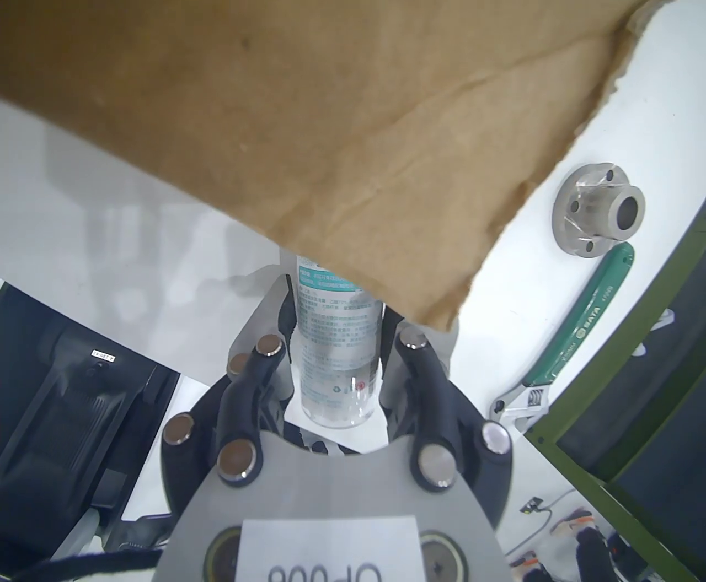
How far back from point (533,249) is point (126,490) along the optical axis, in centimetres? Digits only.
30.0
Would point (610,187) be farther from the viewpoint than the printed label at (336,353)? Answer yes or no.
yes
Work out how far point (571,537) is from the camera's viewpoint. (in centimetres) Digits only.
161.1
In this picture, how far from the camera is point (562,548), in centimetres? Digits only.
167.8
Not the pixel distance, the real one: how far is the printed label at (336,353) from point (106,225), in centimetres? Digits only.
11.8
